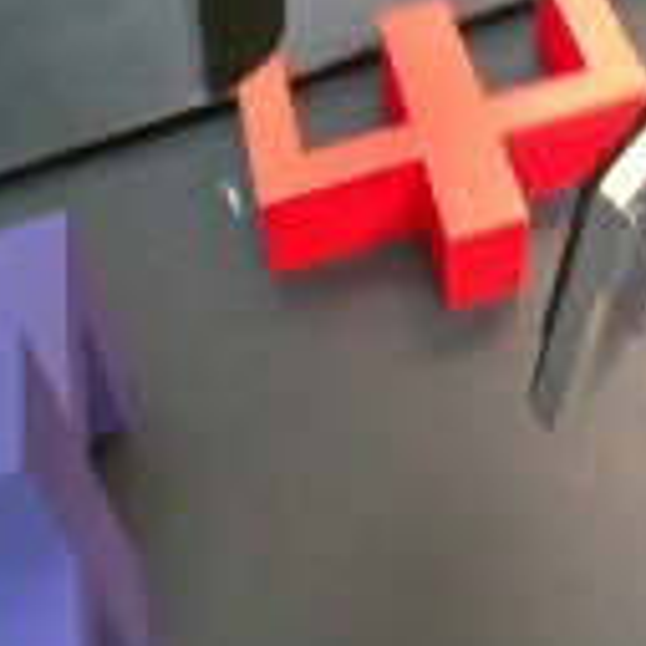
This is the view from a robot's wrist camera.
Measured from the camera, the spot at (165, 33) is 35.6 cm away.
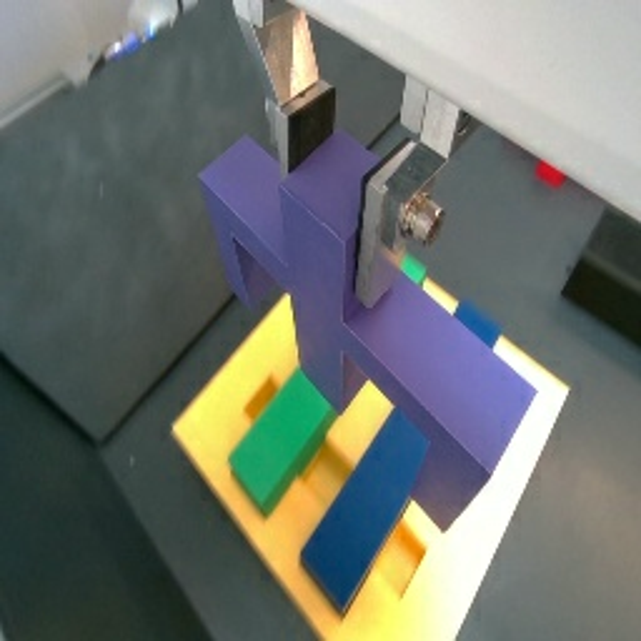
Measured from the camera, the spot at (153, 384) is 40.2 cm away.
